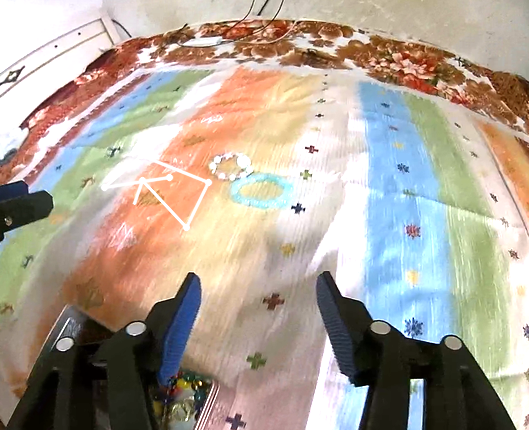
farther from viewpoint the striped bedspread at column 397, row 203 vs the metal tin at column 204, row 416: The striped bedspread.
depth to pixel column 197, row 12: 82 centimetres.
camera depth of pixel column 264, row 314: 22 centimetres.
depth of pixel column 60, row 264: 24 centimetres.
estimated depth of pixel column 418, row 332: 19 centimetres.
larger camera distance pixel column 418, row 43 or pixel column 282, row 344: Pixel column 418, row 43.
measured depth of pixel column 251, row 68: 60 centimetres.
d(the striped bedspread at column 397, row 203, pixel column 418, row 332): 16 centimetres.
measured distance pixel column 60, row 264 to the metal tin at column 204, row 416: 25 centimetres.
